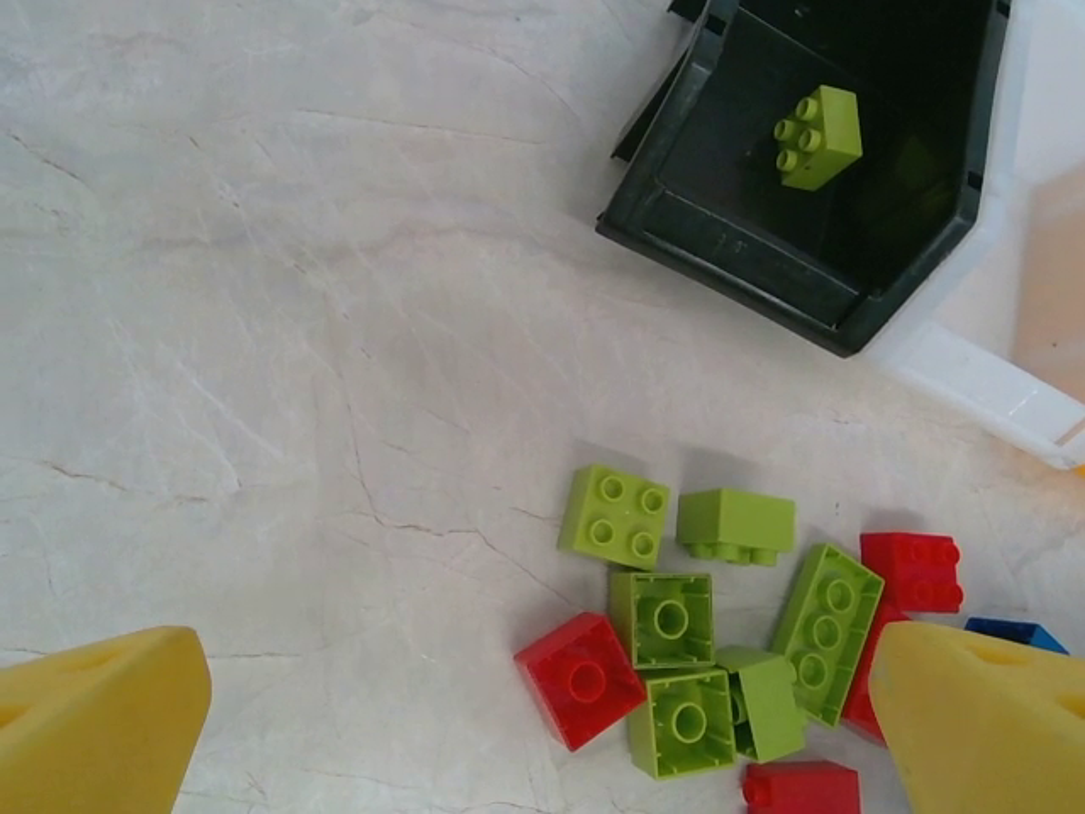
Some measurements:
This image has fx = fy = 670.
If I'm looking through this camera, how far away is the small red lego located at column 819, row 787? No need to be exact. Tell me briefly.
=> Around 24 cm.
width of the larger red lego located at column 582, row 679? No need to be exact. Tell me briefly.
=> Something like 3 cm.
